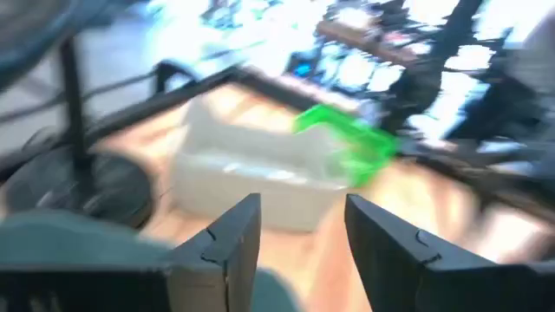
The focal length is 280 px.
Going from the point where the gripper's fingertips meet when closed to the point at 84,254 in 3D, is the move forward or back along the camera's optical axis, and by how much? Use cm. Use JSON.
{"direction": "forward", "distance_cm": 8.9}

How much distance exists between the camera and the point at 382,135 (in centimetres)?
56.7

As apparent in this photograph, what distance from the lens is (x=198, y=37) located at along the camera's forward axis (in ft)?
12.255

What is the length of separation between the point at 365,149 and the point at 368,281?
0.463 m

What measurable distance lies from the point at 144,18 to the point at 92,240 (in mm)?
4323

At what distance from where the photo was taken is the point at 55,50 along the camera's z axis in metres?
0.232

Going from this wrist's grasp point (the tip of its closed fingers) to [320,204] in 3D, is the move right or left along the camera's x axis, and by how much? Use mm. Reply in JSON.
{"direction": "right", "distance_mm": 34}

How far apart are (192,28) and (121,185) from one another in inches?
163.26

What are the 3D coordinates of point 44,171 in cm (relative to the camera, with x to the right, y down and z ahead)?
(-23.1, 1.2, 27.3)

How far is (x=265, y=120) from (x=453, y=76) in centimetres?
33.9

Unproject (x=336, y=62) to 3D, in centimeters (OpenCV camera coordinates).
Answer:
(45.4, -77.5, 225.9)

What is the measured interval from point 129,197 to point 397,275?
27.4cm

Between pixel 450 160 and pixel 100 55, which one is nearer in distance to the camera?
pixel 450 160

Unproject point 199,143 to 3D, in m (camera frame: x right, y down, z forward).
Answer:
(-0.115, -0.022, 0.399)

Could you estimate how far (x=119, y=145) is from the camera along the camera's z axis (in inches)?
14.80

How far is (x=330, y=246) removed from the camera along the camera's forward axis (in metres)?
0.335

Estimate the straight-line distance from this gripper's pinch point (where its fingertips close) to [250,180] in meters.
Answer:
0.175

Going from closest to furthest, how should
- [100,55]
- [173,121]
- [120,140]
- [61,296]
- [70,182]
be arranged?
[61,296]
[70,182]
[120,140]
[173,121]
[100,55]

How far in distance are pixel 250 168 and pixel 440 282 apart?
364mm

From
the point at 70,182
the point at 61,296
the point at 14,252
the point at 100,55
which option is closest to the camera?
the point at 61,296

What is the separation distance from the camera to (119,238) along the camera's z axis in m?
0.191

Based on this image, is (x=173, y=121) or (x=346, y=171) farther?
(x=173, y=121)

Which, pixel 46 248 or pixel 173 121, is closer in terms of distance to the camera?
pixel 46 248

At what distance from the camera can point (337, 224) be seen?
1.214 ft

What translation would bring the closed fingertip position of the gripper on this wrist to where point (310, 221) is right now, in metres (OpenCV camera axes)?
(0.025, 0.053, 0.215)

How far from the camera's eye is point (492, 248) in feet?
1.366

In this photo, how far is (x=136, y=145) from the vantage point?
386 mm
